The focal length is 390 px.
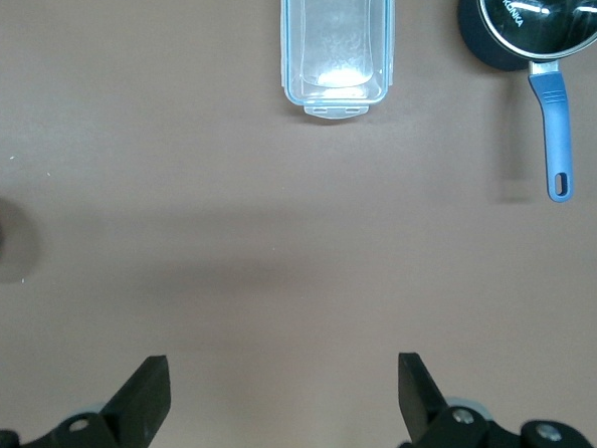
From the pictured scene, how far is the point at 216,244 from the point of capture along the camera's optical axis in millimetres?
601

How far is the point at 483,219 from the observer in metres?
0.572

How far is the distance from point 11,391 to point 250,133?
1.905ft

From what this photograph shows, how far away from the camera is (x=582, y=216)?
0.562m

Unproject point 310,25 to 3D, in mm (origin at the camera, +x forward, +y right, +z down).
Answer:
(494, 15, -255)

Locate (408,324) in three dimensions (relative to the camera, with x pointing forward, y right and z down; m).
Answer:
(0.602, 0.172, 0.158)

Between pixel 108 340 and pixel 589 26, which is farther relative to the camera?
pixel 108 340

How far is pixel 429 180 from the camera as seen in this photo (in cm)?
56.8

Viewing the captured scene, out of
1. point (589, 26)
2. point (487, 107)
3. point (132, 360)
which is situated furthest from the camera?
point (132, 360)

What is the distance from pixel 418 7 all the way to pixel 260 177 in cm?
32.7

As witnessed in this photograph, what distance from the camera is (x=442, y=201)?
1.877ft

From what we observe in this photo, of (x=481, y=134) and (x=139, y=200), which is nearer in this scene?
(x=481, y=134)

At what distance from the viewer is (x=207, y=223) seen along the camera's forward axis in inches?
23.46

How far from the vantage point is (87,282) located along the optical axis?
622 mm

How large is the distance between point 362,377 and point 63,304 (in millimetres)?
491

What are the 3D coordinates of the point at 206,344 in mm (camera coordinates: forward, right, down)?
(625, -146, 192)

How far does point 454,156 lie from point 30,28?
0.641 metres

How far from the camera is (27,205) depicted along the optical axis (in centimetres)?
60.7

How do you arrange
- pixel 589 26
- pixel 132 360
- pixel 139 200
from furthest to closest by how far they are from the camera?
1. pixel 132 360
2. pixel 139 200
3. pixel 589 26

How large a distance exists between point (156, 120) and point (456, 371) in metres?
0.603

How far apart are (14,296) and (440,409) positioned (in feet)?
2.364

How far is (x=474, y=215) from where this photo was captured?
0.572 meters

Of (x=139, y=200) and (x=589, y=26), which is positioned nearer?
(x=589, y=26)
